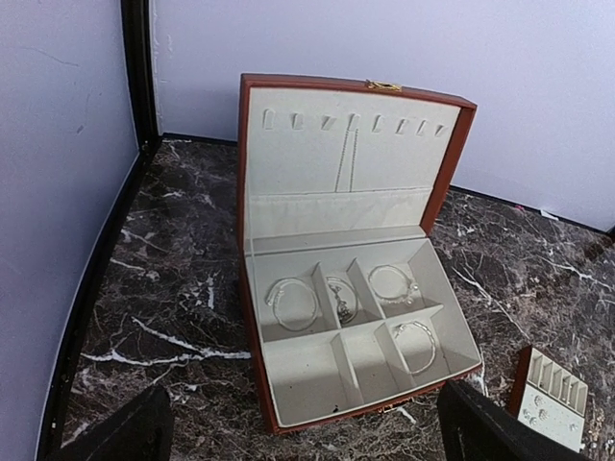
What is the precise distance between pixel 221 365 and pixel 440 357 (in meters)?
0.253

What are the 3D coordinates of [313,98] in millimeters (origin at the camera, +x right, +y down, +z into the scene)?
(12, -110, 256)

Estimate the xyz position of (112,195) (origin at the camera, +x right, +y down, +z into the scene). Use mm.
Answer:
(-279, -55, 437)

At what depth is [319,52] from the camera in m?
0.404

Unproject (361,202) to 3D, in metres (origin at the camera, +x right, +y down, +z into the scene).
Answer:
(0.066, -0.032, 0.345)

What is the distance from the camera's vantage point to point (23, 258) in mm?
239

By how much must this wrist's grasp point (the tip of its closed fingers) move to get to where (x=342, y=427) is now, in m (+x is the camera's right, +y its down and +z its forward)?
(0.042, 0.146, 0.202)

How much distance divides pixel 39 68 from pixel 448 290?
19.06 inches

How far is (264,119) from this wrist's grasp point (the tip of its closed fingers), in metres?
0.222

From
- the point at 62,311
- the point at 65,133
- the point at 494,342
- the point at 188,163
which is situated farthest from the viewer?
the point at 188,163

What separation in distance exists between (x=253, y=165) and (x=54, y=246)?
0.793 ft

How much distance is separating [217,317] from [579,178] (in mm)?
758

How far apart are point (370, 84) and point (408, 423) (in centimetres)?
34.3

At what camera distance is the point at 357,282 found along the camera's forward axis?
37.6cm

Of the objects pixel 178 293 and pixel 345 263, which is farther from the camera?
pixel 345 263

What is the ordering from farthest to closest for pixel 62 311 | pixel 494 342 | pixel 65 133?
pixel 494 342, pixel 62 311, pixel 65 133

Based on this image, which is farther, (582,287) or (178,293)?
(582,287)

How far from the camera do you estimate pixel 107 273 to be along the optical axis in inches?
13.37

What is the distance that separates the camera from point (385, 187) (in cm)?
34.3

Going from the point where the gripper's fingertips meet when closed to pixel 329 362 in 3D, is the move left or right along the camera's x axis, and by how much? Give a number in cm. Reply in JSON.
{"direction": "right", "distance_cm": 2.9}

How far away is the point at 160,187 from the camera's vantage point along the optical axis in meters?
0.427

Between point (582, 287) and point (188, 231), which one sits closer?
point (188, 231)

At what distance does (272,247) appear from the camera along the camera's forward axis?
1.102 ft

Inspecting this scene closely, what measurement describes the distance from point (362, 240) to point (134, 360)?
27.9cm

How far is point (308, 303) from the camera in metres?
0.364

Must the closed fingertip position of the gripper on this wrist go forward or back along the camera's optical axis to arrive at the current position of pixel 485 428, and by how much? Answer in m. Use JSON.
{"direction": "back", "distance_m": 0.027}

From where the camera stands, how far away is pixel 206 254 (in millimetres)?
382
